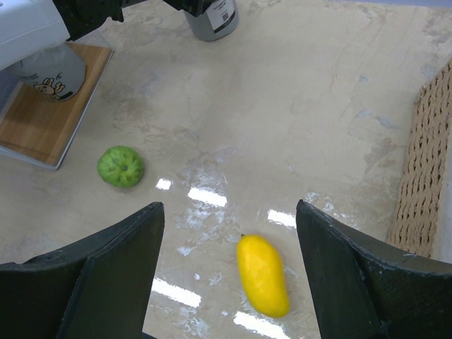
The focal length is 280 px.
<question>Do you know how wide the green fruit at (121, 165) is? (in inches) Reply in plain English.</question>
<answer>About 3 inches.</answer>
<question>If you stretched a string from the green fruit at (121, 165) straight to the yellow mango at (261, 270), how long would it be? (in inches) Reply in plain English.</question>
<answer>Straight line: 11 inches.</answer>
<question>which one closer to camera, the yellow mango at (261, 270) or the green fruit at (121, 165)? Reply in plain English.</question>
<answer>Should be the yellow mango.</answer>
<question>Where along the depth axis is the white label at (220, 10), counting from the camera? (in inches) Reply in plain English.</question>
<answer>It's 21 inches away.</answer>
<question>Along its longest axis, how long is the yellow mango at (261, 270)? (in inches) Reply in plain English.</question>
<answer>Maybe 4 inches.</answer>
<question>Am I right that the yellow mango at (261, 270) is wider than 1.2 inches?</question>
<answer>yes</answer>
